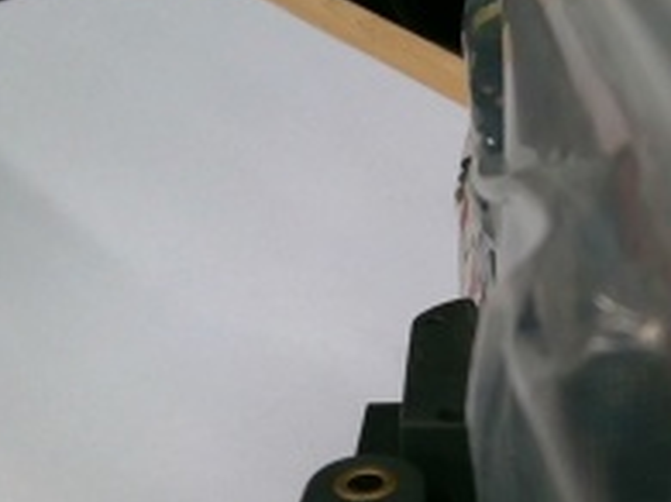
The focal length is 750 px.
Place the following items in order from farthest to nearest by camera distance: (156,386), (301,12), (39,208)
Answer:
(301,12), (39,208), (156,386)

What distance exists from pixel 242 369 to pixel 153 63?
301mm

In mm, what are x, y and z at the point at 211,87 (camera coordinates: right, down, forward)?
(-83, -113, 556)

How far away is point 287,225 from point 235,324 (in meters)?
0.078

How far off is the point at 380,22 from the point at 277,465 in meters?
0.443

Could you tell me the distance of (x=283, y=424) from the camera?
0.339 metres

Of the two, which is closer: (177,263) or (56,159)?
(177,263)

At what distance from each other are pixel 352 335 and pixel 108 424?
11.7 centimetres

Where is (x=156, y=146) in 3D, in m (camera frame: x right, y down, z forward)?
(-0.109, -0.065, 0.504)

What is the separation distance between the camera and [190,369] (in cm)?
36.7

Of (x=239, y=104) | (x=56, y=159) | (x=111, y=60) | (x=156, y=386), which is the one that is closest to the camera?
(x=156, y=386)

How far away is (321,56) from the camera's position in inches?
22.87

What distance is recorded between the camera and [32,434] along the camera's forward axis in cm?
34.7

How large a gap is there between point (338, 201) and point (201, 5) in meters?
0.278

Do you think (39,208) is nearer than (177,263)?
No

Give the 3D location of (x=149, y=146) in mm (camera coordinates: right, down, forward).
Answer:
(-113, -65, 504)

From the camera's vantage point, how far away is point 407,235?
0.428m

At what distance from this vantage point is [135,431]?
344mm

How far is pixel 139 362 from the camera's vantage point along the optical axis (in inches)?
14.67

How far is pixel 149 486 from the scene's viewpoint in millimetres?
323

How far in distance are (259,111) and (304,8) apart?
186mm

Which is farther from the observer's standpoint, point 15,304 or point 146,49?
point 146,49

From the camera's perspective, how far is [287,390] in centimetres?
35.4
